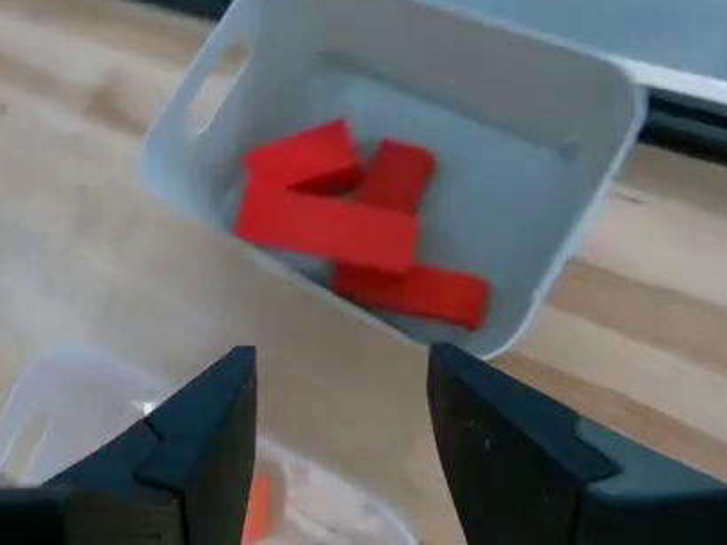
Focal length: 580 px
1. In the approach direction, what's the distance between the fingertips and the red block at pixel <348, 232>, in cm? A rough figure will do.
The red block at pixel <348, 232>: 18 cm.
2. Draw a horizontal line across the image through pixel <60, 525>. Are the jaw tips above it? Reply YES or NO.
YES.
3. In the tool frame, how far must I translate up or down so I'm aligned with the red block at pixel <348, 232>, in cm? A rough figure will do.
You'd move 3 cm down.
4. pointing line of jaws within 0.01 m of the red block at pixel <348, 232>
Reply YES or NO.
NO.
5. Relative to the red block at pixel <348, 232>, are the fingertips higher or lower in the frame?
In the frame, the fingertips appear lower than the red block at pixel <348, 232>.
